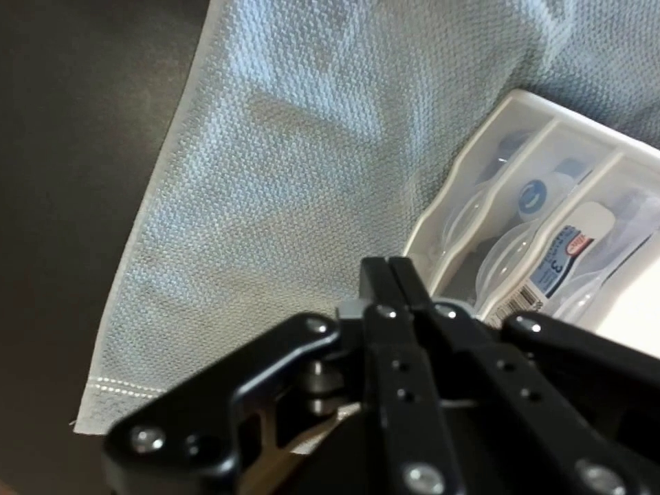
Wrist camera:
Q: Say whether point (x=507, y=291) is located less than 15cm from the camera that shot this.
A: No
